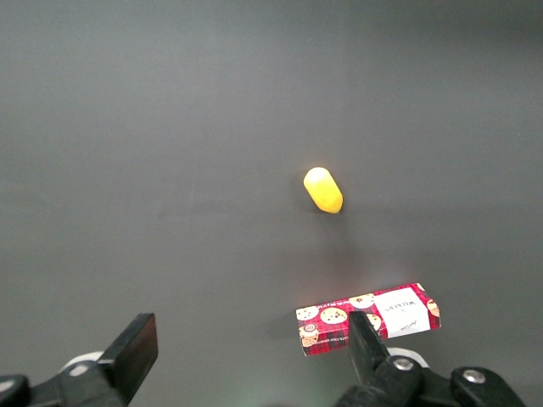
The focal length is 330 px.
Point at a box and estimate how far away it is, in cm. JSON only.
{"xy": [399, 311], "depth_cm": 55.5}
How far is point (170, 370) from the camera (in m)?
0.662
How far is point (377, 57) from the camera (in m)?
0.533
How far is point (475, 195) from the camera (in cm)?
58.5
